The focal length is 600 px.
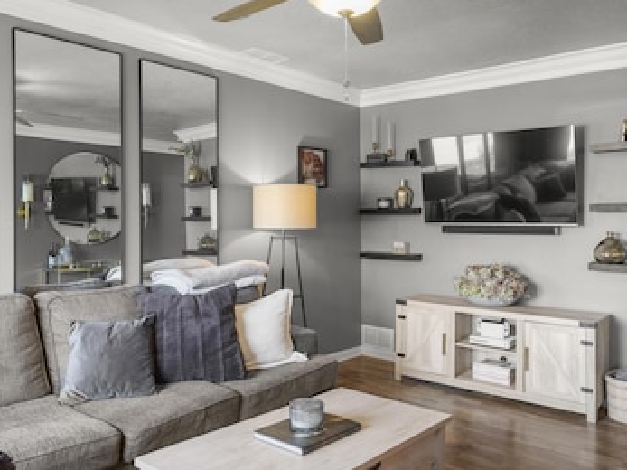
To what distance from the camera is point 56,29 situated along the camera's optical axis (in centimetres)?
338

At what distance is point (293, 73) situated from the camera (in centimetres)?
472

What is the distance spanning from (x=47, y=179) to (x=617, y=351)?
3.77 meters

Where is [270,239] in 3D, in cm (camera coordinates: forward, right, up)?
(466, -33, -4)

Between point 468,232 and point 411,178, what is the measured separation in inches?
29.7

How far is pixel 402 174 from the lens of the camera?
5318 millimetres

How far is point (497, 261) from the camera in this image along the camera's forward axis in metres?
4.68

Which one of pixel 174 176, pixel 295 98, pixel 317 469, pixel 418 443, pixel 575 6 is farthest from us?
pixel 295 98

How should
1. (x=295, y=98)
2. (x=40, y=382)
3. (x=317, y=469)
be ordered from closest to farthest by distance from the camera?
(x=317, y=469), (x=40, y=382), (x=295, y=98)

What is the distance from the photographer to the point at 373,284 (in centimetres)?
549

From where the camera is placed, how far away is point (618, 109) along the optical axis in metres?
4.05

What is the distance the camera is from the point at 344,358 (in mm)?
5311

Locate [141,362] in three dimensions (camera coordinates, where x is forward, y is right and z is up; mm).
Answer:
(2808, -793, -594)

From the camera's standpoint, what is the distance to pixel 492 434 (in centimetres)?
350

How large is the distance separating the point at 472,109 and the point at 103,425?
3657mm

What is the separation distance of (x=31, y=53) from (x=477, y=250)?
11.1 feet

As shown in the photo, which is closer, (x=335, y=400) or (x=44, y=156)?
(x=335, y=400)

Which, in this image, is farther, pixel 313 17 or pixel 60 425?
pixel 313 17

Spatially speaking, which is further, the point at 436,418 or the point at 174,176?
the point at 174,176

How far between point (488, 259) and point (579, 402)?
133 cm

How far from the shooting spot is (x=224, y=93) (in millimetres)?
4311

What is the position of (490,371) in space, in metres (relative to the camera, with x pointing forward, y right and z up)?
(4.23, 1.27, -0.98)

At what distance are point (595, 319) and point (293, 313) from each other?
7.34ft
